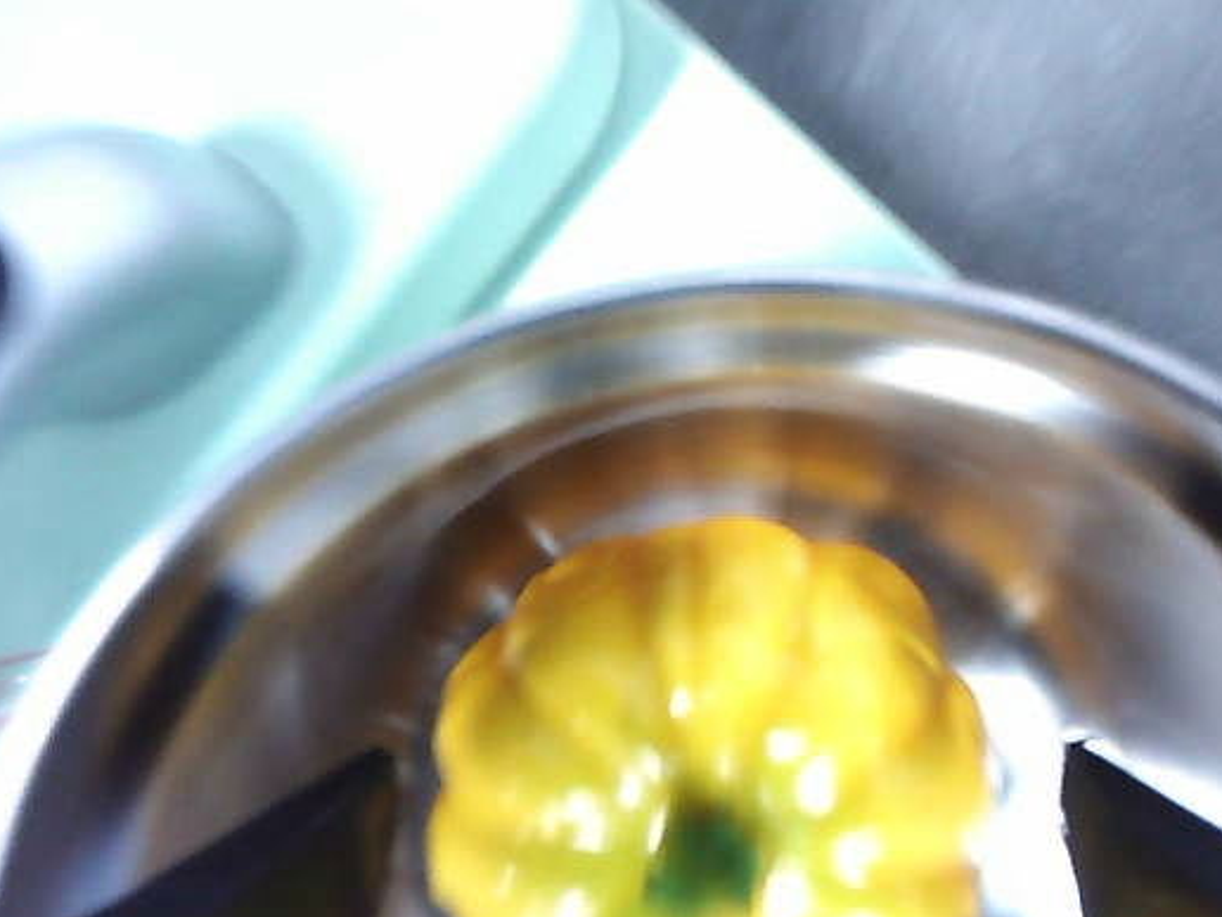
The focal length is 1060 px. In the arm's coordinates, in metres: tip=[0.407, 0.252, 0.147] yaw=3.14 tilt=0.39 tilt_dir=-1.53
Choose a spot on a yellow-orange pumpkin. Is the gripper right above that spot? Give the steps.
Yellow-orange pumpkin: pixel (706, 790)
Going straight down, the gripper lands at: (733, 770)
Error right in the picture ≈ -0.003 m
Error up in the picture ≈ -0.002 m
Picture right, in the arm's axes = (cos(yaw), sin(yaw)) = (cos(3.14), sin(3.14)) = (-1.000, 0.002)
Picture up, in the arm's axes = (-sin(yaw), cos(yaw)) = (-0.002, -1.000)
Move = error right · picture right + error up · picture up = -0.003 · (-1.000, 0.002) + (-0.002) · (-0.002, -1.000) = (0.003, 0.002) m
Goal = tip + move = (0.407, 0.252) + (0.003, 0.002) = (0.410, 0.254) m
Length of the move = √(0.003² + 0.002²) = 0.004 m
Lined up (within 0.02 m)? 0.004 < 0.02, so yes
